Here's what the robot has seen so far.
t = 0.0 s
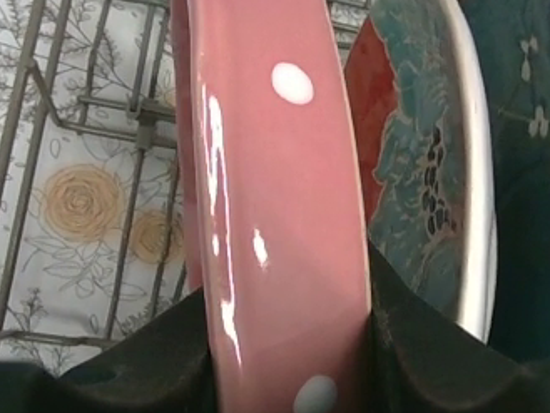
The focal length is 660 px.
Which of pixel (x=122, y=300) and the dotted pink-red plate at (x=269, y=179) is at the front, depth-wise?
the dotted pink-red plate at (x=269, y=179)

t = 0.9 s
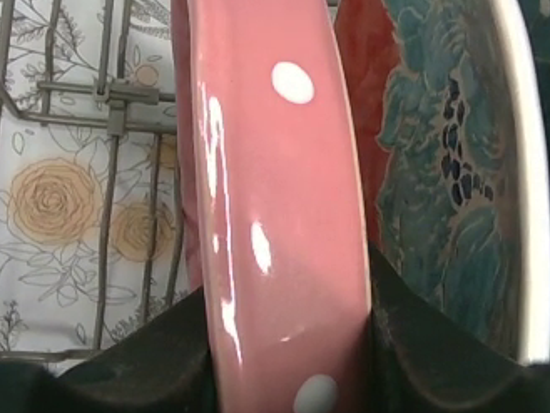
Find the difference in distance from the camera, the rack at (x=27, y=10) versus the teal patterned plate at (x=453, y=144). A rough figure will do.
around 0.12 m

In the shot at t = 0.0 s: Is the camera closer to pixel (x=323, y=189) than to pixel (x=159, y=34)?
yep

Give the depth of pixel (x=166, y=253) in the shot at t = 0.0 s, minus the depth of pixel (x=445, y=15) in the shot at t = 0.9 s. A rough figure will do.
0.16 m

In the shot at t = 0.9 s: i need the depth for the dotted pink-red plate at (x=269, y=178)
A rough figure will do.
around 0.09 m

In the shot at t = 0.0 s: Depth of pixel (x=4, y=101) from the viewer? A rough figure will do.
around 0.33 m

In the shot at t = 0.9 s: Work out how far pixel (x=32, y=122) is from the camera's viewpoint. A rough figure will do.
around 0.30 m

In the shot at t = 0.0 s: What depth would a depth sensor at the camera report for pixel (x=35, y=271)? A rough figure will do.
around 0.33 m

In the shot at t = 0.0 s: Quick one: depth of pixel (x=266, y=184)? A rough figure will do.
around 0.09 m

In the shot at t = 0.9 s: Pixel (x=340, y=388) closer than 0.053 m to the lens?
nope

